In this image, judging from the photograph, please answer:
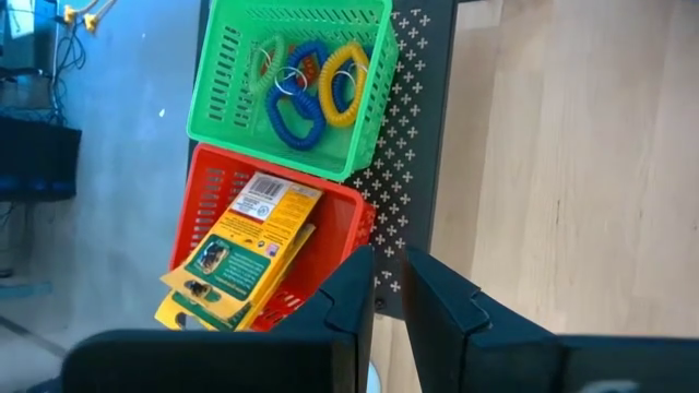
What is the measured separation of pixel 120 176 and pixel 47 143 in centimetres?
54.4

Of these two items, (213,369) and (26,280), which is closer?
(213,369)

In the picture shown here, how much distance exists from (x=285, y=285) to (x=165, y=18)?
86.72 inches

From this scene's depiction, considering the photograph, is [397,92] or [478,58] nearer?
[397,92]

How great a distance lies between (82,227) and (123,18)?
1334mm

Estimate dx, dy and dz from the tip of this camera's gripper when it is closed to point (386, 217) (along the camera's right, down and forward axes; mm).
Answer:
(14, -6, 150)

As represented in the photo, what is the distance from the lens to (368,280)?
0.080 m

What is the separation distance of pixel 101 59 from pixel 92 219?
1018mm

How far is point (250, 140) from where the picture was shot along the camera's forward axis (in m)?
0.299

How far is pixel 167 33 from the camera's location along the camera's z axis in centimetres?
192.9

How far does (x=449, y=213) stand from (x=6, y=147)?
8.595 feet

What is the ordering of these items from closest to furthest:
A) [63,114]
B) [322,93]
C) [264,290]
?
[264,290], [322,93], [63,114]

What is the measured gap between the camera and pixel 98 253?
7.053 ft

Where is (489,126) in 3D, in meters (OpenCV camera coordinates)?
(0.146, -0.079, 0.374)

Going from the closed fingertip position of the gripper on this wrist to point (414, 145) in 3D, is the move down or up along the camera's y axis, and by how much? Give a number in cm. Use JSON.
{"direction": "up", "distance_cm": 5.8}

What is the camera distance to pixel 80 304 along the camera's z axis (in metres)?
2.226

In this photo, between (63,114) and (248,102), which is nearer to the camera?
(248,102)

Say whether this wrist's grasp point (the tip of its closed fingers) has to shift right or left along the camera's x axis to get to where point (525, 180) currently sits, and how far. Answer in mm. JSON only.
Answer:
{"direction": "right", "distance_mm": 166}

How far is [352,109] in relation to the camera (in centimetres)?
25.2

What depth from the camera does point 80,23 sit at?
92.18 inches

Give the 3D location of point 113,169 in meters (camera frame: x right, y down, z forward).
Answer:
(-1.445, -0.183, 2.112)

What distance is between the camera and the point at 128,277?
2.004 metres

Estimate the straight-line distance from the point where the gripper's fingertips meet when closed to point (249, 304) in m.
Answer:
0.156

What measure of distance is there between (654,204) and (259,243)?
1.118 ft

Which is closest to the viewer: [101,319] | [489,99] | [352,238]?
[352,238]

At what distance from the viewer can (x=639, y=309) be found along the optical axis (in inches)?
12.32

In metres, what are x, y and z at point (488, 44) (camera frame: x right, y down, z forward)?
(0.146, -0.167, 0.376)
